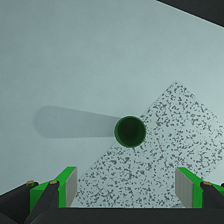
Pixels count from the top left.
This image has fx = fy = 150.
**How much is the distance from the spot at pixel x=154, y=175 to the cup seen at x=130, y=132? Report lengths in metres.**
0.135

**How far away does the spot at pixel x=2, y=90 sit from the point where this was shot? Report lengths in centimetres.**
43.8

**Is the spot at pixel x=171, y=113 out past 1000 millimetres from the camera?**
nope

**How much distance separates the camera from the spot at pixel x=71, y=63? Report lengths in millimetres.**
427

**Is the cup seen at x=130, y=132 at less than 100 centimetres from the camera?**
yep

